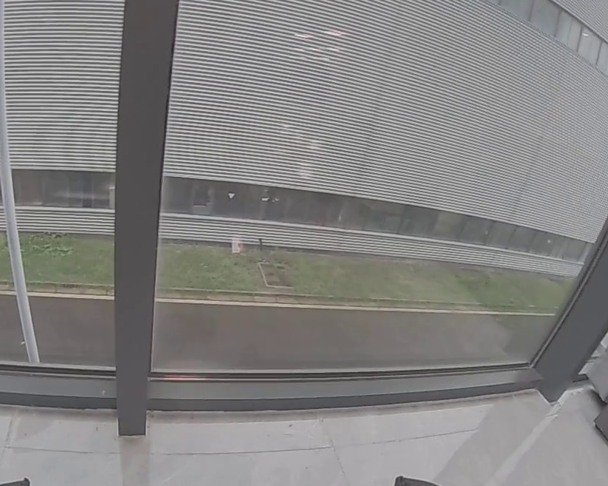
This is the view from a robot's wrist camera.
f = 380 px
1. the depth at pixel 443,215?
946 mm
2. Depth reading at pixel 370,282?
968 mm
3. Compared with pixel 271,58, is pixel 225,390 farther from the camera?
yes
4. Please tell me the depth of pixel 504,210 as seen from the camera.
1008 mm
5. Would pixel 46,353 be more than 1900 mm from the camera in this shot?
no
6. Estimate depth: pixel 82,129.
601 mm
